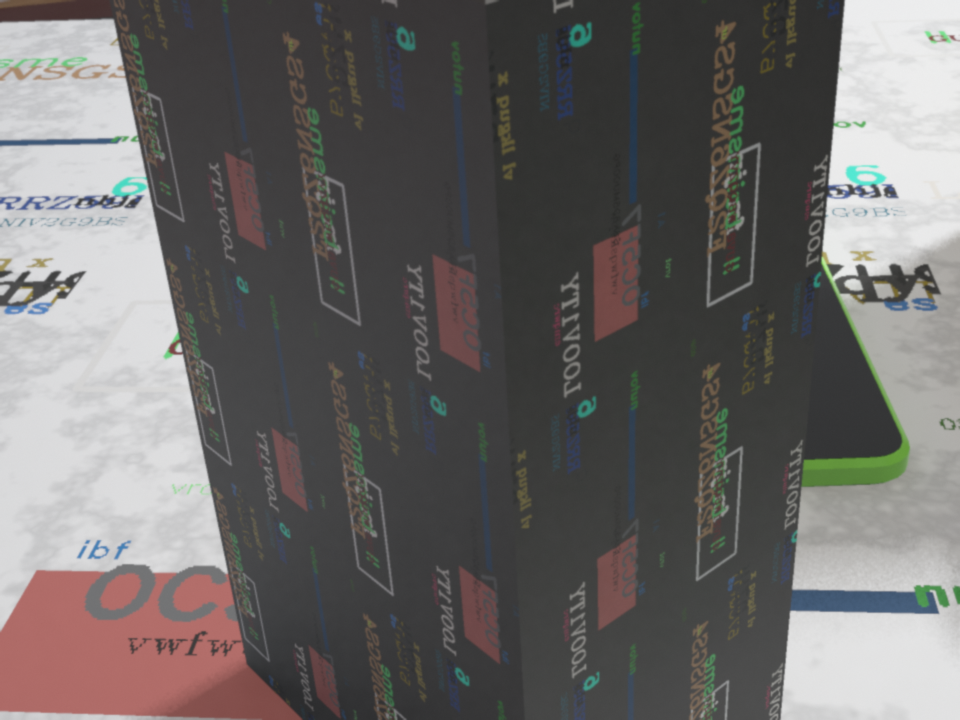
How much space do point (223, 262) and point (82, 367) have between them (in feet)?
0.666

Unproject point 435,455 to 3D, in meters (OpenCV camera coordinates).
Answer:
(-0.006, 0.013, 0.180)

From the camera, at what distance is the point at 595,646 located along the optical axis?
19.4 centimetres

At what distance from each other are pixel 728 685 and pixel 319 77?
0.130 meters

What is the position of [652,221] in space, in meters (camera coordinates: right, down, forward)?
(0.022, -0.018, 0.166)

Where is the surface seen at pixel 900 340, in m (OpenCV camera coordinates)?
(0.125, -0.006, 0.381)

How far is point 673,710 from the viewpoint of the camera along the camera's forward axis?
218 millimetres

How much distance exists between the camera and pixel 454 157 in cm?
14.9

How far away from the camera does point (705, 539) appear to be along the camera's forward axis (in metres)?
0.204

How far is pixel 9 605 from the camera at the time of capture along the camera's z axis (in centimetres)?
30.3

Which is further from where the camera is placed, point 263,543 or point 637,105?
point 263,543

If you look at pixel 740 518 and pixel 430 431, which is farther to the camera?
pixel 740 518

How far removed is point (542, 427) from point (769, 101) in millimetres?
54

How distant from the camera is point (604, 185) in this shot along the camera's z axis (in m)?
0.157

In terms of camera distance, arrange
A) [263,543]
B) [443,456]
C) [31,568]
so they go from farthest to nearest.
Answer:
[31,568]
[263,543]
[443,456]

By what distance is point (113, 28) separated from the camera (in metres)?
0.709

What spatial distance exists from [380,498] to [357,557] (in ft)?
0.064

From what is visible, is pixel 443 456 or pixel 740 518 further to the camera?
pixel 740 518

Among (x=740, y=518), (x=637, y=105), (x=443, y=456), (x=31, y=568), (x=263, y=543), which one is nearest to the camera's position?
(x=637, y=105)

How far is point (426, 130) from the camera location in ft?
0.497

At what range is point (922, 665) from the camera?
27.0 centimetres

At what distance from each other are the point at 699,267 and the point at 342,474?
6.7 cm

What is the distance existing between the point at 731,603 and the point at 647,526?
3.5 centimetres
